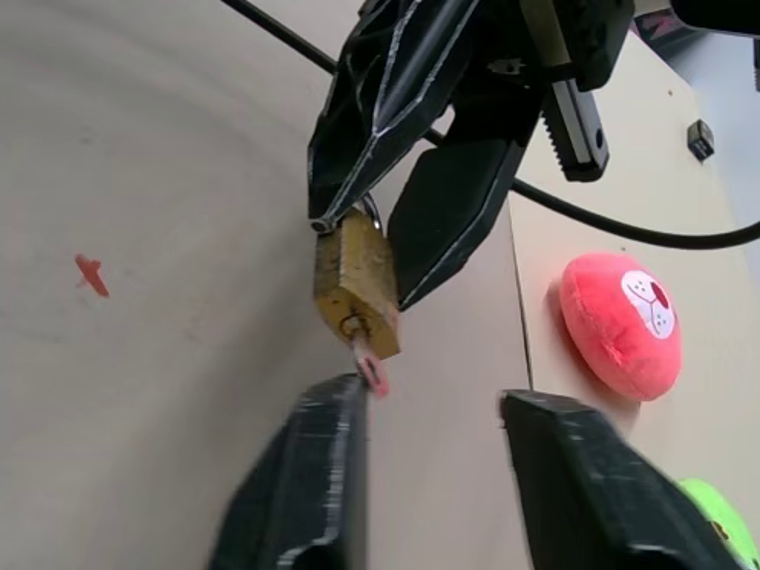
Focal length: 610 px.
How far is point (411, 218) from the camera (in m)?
0.162
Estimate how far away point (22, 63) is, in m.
0.205
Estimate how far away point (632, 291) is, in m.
0.326
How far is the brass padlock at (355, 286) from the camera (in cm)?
12.1
